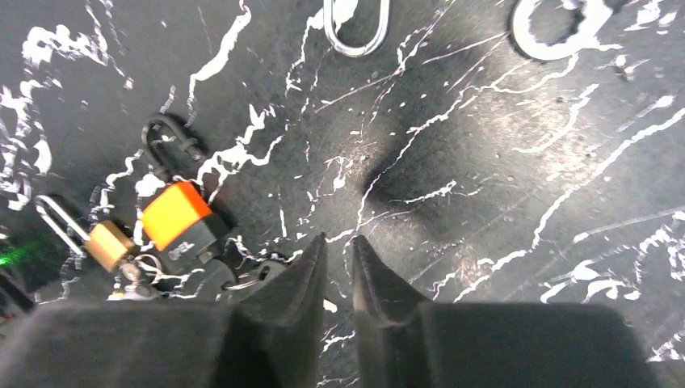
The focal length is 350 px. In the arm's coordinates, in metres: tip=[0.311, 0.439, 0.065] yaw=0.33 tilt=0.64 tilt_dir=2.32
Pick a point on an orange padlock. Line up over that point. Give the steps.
Orange padlock: pixel (187, 229)
Going straight down, the gripper lands at: (363, 208)
Error right in the image ~ -0.098 m
Error up in the image ~ -0.016 m
Image right, in the arm's axes = (cos(yaw), sin(yaw)) = (cos(0.33), sin(0.33)) = (0.946, 0.324)
Image up, in the arm's axes = (-sin(yaw), cos(yaw)) = (-0.324, 0.946)
Move = error right * image right + error up * image up = -0.098 * (0.946, 0.324) + (-0.016) * (-0.324, 0.946) = (-0.088, -0.047) m
Target = tip + move = (0.311, 0.439) + (-0.088, -0.047) = (0.223, 0.392) m
Distance to move = sqrt((-0.088)**2 + (-0.047)**2) = 0.100 m
Lined up before moving (within 0.02 m)? 0.100 >= 0.02, so no
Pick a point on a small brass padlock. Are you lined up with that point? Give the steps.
Small brass padlock: pixel (107, 244)
Going straight down, the gripper lands at: (363, 208)
Error right in the image ~ -0.176 m
Error up in the image ~ -0.039 m
Image right, in the arm's axes = (cos(yaw), sin(yaw)) = (cos(0.33), sin(0.33)) = (0.946, 0.324)
Image up, in the arm's axes = (-sin(yaw), cos(yaw)) = (-0.324, 0.946)
Move = error right * image right + error up * image up = -0.176 * (0.946, 0.324) + (-0.039) * (-0.324, 0.946) = (-0.154, -0.094) m
Target = tip + move = (0.311, 0.439) + (-0.154, -0.094) = (0.157, 0.345) m
Distance to move = sqrt((-0.154)**2 + (-0.094)**2) = 0.180 m
Lined up (within 0.02 m)? 0.180 >= 0.02, so no
